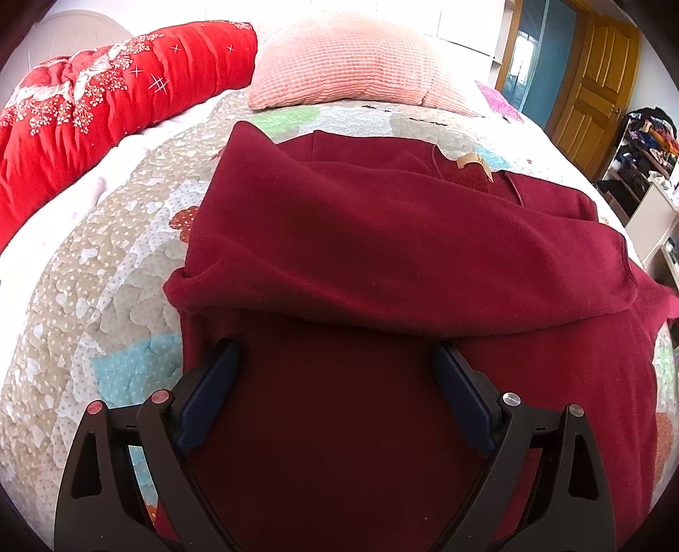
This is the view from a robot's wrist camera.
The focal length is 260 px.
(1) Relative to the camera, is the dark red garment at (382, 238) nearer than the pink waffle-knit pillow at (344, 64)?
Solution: Yes
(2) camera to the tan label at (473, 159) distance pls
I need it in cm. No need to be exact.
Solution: 21 cm
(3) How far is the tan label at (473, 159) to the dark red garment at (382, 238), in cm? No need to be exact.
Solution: 17 cm
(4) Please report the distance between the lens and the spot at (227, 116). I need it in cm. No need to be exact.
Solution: 28 cm
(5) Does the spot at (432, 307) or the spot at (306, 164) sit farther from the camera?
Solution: The spot at (306, 164)
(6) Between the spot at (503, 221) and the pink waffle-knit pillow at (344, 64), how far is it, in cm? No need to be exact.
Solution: 29 cm
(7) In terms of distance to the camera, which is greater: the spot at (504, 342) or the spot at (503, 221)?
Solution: The spot at (503, 221)
